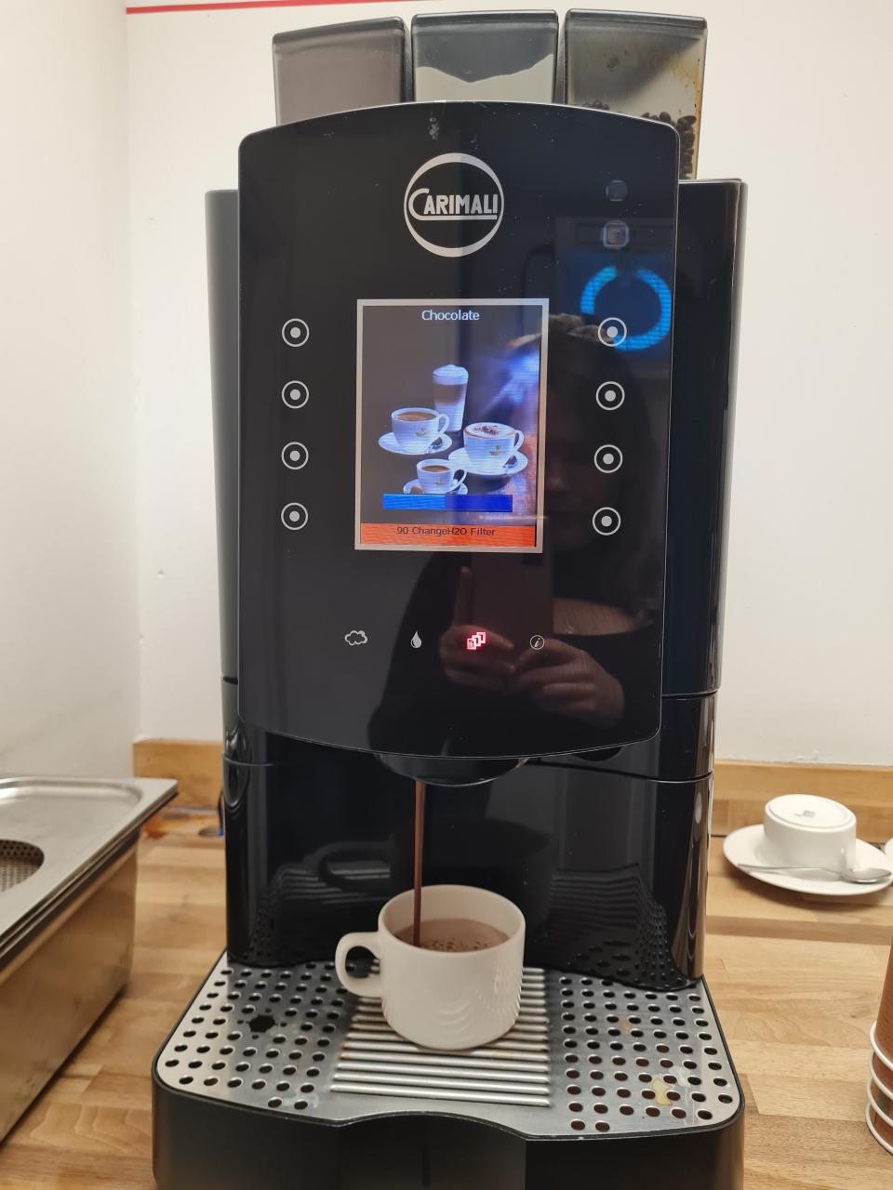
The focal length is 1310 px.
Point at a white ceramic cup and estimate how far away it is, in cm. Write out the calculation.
Position in the image: (442, 974)
Opposite edges: (335, 963), (521, 974)
Apparent size = √((521 − 335)² + (974 − 963)²) = 186 px
Real size ≈ 10.7 cm
Distance = focal length × real size / apparent size = 1310 × 10.7 / 186 = 75.4 cm
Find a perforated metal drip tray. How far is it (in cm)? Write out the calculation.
Position in the image: (496, 1084)
Opposite edges: (166, 1041), (734, 1075)
Apparent size = √((734 − 166)² + (1075 − 1041)²) = 569 px
Real size ≈ 32.3 cm
Distance = focal length × real size / apparent size = 1310 × 32.3 / 569 = 74.4 cm
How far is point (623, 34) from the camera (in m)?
0.79
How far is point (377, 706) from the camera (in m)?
0.72
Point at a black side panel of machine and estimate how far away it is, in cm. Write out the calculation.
Position in the image: (702, 432)
Opposite edges: (688, 693), (713, 182)
Apparent size = √((713 − 688)² + (693 − 182)²) = 512 px
Real size ≈ 29.9 cm
Distance = focal length × real size / apparent size = 1310 × 29.9 / 512 = 76.5 cm
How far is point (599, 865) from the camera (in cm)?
83.7
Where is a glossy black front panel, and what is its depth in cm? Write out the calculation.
Position in the image: (587, 461)
Opposite edges: (449, 751), (468, 104)
Apparent size = √((468 − 449)² + (751 − 104)²) = 647 px
Real size ≈ 35.1 cm
Distance = focal length × real size / apparent size = 1310 × 35.1 / 647 = 71.1 cm
